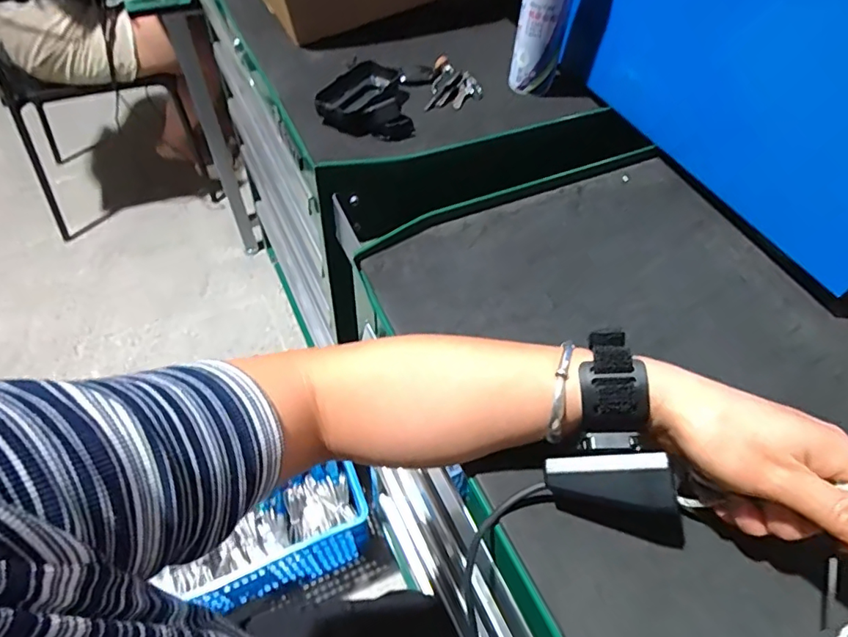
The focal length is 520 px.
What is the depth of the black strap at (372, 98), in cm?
55.4
